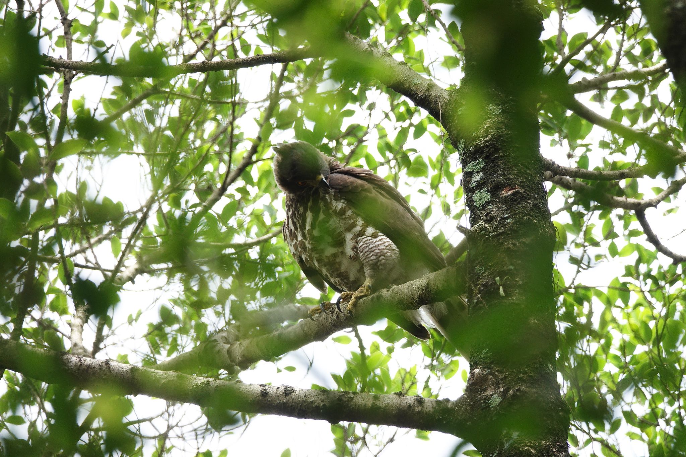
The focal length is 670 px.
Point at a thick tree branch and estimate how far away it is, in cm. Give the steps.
Position in the image: (335, 321)
Edges: (159, 368), (464, 277)
Apparent size = √((464 − 159)² + (368 − 277)²) = 318 px
Real size ≈ 45.5 cm
Depth = focal length × real size / apparent size = 670 × 45.5 / 318 = 95.9 cm
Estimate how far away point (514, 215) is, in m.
0.79
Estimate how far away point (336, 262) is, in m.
1.29
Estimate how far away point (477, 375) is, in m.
0.74
